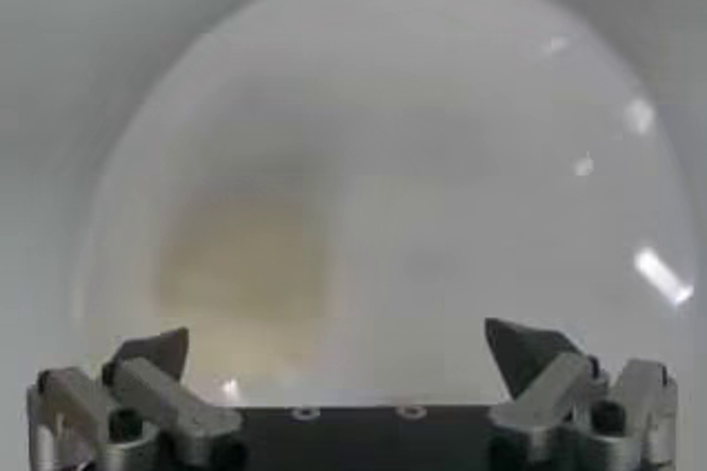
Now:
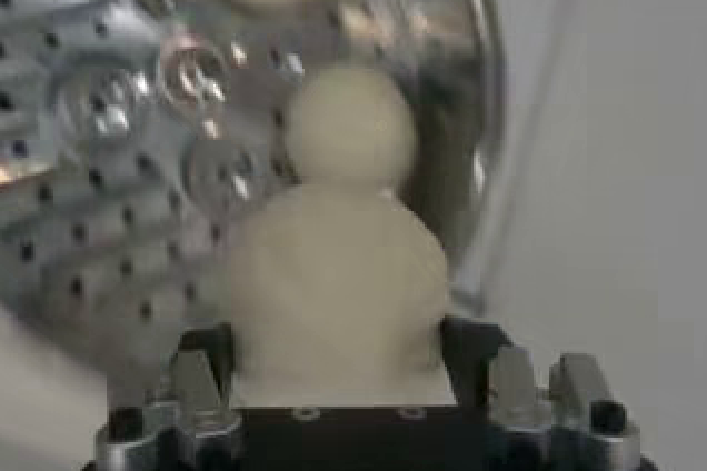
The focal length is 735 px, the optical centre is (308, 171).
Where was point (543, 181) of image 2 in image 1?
out of view
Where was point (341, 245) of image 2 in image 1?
out of view
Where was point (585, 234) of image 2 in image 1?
out of view
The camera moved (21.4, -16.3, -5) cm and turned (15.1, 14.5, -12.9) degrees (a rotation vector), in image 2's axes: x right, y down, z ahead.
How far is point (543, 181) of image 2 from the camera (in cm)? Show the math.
Same point in image 1: out of view, so can't triangulate
Depth ≈ 66.2 cm
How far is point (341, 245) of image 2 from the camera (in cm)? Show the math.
Same point in image 1: out of view, so can't triangulate
Depth ≈ 23.7 cm
